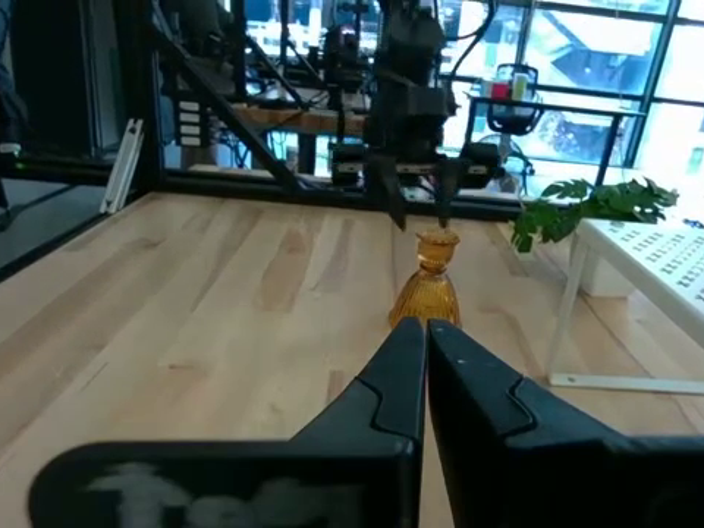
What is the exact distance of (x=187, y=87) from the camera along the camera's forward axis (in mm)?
735

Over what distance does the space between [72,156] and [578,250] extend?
32.01 inches

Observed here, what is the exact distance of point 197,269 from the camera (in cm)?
53.4

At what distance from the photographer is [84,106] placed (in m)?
3.207

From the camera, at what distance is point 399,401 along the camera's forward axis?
0.224 feet

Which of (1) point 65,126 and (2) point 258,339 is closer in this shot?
(2) point 258,339

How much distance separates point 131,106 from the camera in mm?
731

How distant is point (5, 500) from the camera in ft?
0.865

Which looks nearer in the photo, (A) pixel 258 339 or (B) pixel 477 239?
(A) pixel 258 339

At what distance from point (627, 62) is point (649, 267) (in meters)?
3.771

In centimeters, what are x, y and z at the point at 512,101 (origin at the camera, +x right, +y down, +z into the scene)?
(106.8, -107.5, 309.0)

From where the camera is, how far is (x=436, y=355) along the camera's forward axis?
0.090m

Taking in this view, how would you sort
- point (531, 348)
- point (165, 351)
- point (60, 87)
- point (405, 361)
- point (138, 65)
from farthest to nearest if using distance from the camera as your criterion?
point (60, 87) > point (138, 65) > point (531, 348) > point (165, 351) > point (405, 361)

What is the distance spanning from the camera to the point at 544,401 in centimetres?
6.7

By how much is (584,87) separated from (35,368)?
3758mm

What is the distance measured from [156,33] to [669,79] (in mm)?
3790

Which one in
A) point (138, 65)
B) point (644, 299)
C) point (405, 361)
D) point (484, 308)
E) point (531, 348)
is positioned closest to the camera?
point (405, 361)

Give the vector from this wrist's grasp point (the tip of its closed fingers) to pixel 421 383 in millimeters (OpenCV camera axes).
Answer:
(-8, 1, -33)

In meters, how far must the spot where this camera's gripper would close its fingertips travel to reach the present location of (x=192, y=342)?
0.336

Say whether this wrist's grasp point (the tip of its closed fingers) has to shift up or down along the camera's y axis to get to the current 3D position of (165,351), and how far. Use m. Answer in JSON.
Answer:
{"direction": "down", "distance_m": 0.051}

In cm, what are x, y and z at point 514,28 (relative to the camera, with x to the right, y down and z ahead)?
(111.9, -162.3, 319.8)

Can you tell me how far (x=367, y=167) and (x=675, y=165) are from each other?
3909 mm

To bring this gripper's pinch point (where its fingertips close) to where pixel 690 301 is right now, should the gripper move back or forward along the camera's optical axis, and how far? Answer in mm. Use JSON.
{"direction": "forward", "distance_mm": 109}

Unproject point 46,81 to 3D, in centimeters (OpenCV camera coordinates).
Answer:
(-192.1, -115.3, 315.1)

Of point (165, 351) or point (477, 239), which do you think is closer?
point (165, 351)

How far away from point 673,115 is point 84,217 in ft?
13.095

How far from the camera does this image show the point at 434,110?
488 millimetres
